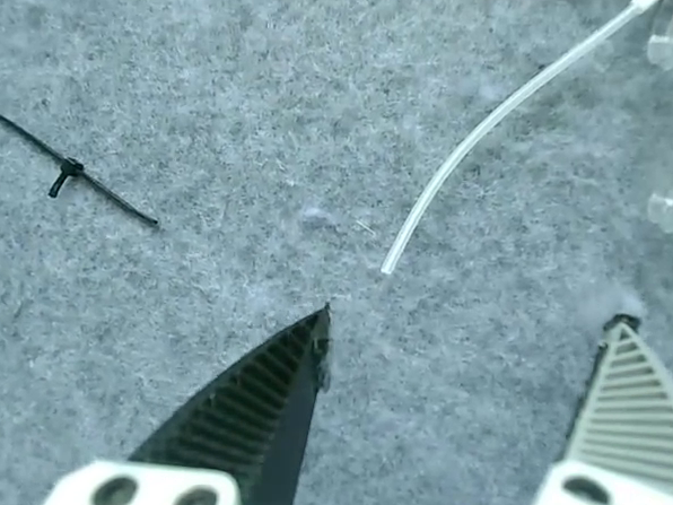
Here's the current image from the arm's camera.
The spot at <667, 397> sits 0.092 m from the camera.
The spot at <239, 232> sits 0.155 m from the camera.
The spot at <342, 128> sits 0.147 m from the camera.
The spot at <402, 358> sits 0.146 m from the camera.
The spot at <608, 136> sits 0.133 m from the camera.
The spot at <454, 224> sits 0.142 m from the camera.
